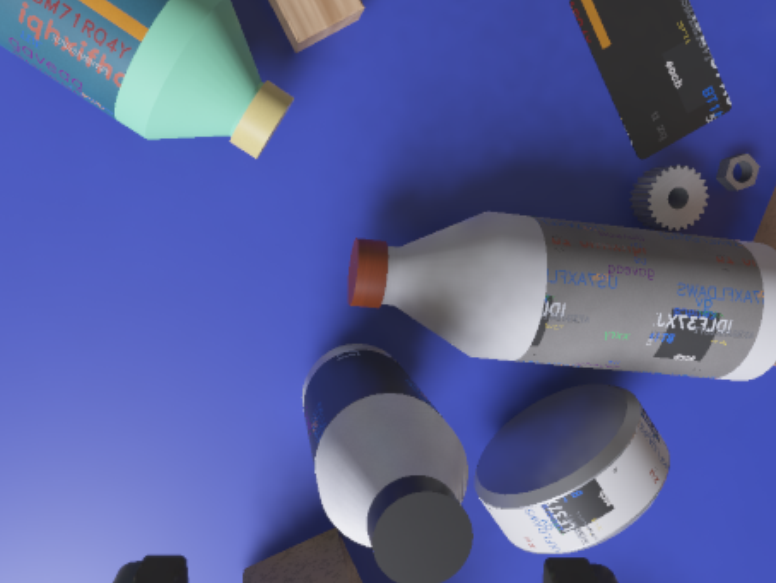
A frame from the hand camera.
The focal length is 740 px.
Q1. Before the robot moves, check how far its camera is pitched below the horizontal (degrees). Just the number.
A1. 78

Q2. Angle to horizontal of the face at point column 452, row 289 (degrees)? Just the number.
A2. 28

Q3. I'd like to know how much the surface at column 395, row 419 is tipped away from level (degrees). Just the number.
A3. 66

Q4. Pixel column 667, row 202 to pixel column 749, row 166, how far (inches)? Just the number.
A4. 2

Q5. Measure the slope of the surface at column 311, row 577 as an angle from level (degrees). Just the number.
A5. 90

